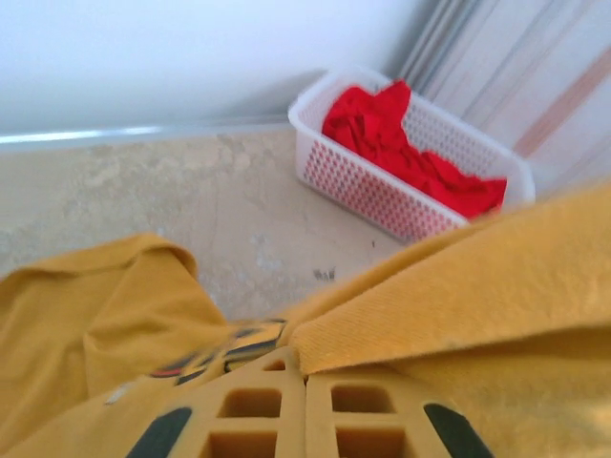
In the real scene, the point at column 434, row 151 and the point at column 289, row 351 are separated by 62.6 cm, point to point.
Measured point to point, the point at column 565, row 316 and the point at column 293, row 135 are 58.2 cm apart.
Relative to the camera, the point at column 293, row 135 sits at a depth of 61.6 cm.
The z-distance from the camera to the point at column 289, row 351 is 8.5 cm.
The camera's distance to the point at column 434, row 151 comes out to 64.4 cm.
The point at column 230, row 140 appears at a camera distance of 55.5 cm.
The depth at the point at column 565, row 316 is 6.1 cm.
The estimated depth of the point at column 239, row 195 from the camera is 49.1 cm.
